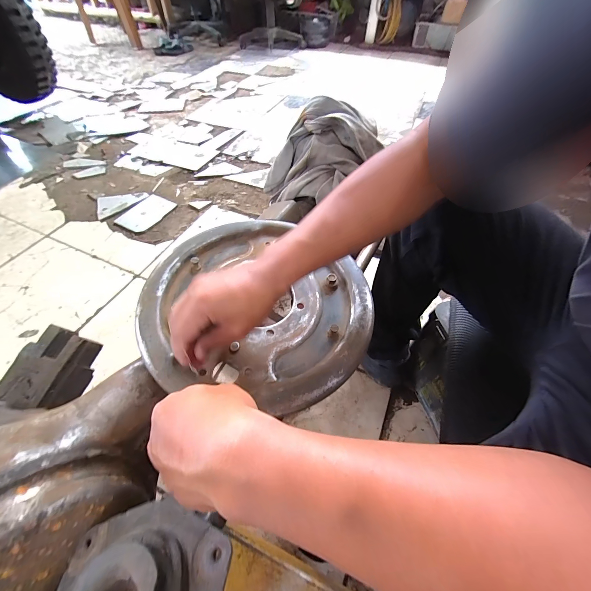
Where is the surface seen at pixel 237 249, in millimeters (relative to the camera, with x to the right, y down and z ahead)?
(-90, -71, 427)

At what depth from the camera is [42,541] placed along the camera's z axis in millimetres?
207

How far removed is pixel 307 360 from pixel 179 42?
2.593m

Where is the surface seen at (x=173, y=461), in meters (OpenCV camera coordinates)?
(-0.076, 0.103, 0.170)

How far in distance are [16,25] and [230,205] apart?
102.5 cm

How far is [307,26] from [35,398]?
7.726 ft

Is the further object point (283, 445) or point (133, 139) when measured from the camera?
point (133, 139)

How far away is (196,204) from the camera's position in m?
1.040

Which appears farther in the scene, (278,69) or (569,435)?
(278,69)

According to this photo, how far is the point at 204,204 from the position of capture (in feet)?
3.441

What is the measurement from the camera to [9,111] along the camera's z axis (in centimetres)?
128.4

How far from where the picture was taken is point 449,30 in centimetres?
162.5

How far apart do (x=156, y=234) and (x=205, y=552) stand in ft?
3.061

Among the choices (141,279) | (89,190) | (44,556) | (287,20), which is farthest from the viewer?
(287,20)

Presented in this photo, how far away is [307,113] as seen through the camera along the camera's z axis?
513 mm

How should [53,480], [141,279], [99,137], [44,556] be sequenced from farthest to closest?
[99,137] > [141,279] > [53,480] > [44,556]

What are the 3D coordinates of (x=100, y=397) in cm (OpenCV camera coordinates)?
(-20.5, 10.7, 28.8)

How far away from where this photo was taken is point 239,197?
42.35 inches

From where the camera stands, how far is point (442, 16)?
1582 mm

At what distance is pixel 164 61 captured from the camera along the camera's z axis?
1.853m

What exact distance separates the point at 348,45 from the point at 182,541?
252.7 centimetres

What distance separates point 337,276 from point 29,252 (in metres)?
0.991

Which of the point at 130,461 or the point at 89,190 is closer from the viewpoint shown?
the point at 130,461
